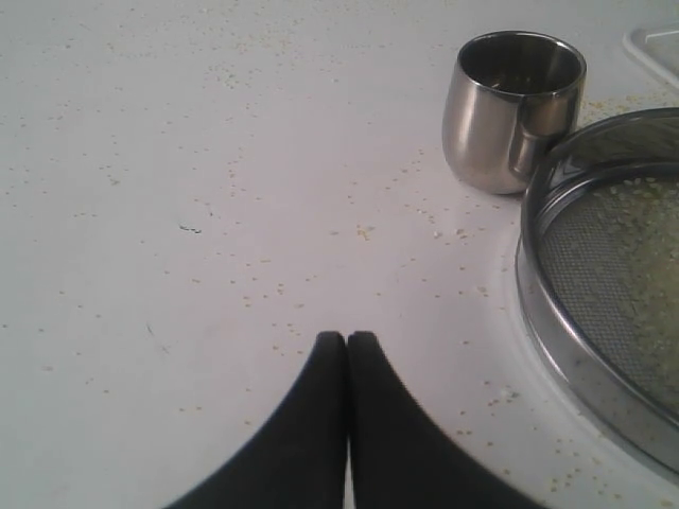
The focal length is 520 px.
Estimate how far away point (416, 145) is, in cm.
37.2
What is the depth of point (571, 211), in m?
0.31
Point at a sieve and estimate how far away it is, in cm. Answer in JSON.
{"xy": [597, 253], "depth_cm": 29.1}
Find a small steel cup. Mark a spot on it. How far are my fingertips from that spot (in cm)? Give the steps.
Where the fingertips would meet: at (344, 370), depth ≈ 12.0 cm
Small steel cup: at (517, 76), depth ≈ 32.1 cm
Forward = object depth − fingertip depth = 32.1 − 12.0 = 20.1 cm
Right of the fingertips ≈ 10.8 cm
Down from the fingertips ≈ -12.6 cm
Distance = √(forward² + right² + down²) = √(20.1² + 10.8² + (-12.6)²) = 26.1 cm
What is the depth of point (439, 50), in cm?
45.9
